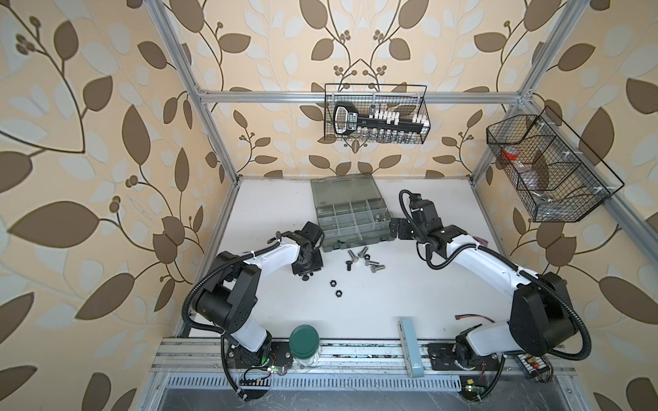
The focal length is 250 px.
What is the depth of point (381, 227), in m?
1.03
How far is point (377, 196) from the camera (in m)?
1.14
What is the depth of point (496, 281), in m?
0.50
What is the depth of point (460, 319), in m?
0.82
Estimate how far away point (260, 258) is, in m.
0.53
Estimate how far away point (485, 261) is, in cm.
52.5
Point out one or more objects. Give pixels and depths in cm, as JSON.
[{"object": "green lid glass jar", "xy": [303, 335], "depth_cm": 69.7}]
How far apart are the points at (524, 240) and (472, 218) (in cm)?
19.9
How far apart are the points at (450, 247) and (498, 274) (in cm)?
11.9
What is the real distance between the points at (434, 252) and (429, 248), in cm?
1.8
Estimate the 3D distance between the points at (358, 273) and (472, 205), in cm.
61.0
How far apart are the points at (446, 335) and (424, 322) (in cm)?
7.9
